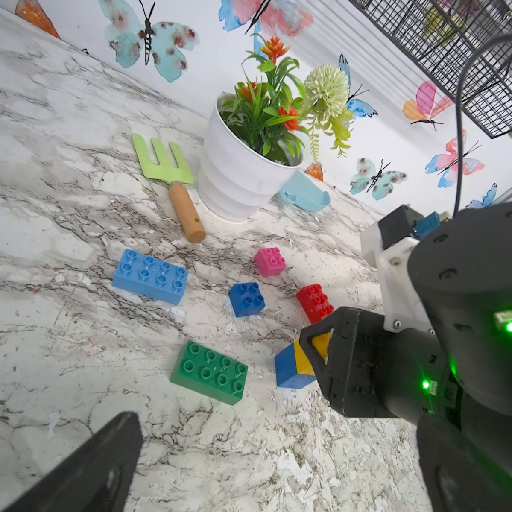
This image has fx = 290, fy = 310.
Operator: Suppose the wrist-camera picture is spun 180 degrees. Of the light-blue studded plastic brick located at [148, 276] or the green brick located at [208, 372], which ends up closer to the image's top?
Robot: the green brick
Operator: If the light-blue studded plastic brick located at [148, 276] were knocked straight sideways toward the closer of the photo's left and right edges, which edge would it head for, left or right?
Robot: left
